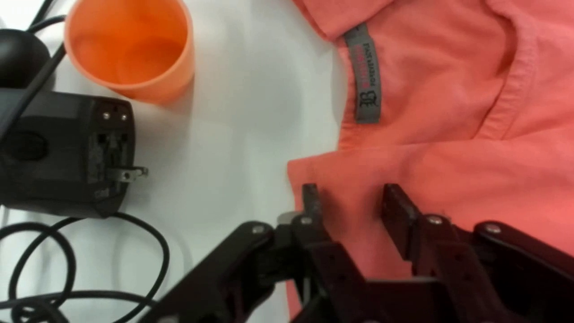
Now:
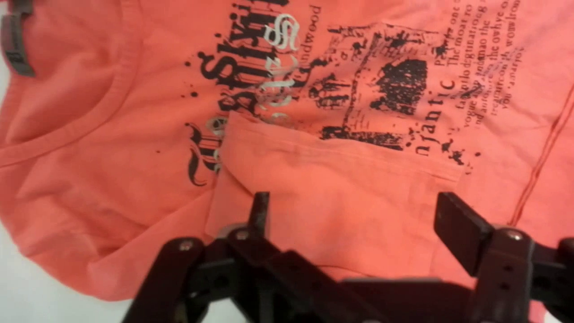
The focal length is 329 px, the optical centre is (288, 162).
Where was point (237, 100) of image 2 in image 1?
out of view
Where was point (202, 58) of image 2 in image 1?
out of view
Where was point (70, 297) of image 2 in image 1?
out of view
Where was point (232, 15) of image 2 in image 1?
out of view
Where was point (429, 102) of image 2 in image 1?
out of view
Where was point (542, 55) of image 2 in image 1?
out of view
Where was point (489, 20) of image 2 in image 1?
out of view
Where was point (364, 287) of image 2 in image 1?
on the gripper
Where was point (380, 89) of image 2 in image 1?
out of view
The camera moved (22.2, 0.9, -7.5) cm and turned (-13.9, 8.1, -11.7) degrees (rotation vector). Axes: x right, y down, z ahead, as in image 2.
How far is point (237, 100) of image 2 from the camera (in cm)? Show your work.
Same point in image 1: out of view, so can't triangulate
Estimated depth ≈ 25.4 cm
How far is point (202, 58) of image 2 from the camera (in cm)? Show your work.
Same point in image 1: out of view, so can't triangulate
Estimated depth ≈ 24.9 cm
